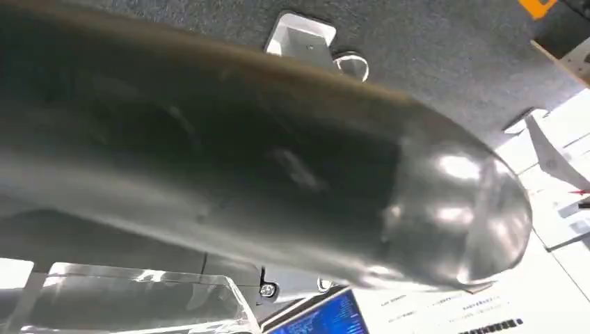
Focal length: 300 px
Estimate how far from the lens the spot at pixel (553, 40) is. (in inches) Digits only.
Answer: 74.2
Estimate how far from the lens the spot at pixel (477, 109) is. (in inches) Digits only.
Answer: 90.7
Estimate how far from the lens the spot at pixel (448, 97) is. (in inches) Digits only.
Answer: 80.7
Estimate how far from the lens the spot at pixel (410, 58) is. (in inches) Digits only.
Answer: 64.5
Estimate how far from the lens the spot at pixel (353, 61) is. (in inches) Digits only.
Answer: 59.1
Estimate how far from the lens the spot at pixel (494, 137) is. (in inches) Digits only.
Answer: 111.1
